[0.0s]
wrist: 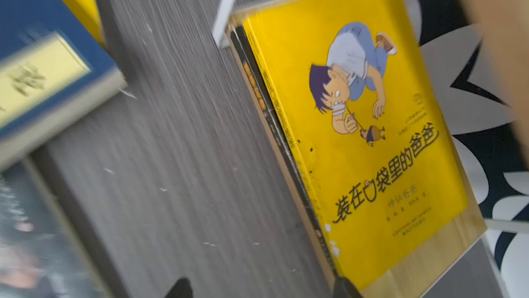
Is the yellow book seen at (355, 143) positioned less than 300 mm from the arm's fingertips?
Yep
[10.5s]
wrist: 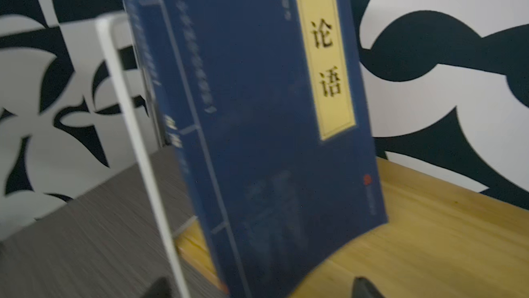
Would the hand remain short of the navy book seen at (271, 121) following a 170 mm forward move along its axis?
Nope
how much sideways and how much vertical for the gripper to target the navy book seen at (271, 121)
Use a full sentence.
You point straight at the navy book seen at (271, 121) after moving 6 mm to the right and 27 mm up.
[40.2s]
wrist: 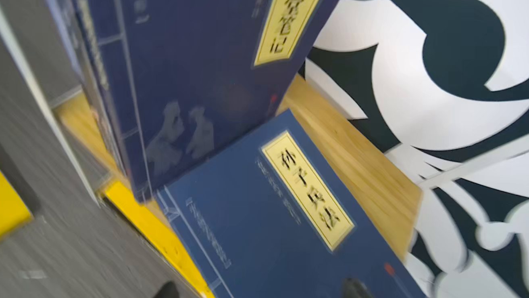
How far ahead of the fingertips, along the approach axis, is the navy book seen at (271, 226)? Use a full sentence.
Along the gripper's pointing direction, the navy book seen at (271, 226) lies ahead of the fingertips by 92 mm.
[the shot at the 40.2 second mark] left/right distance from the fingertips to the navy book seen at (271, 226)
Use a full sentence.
Compared with the fingertips, the navy book seen at (271, 226) sits off to the side by 7 mm to the right.
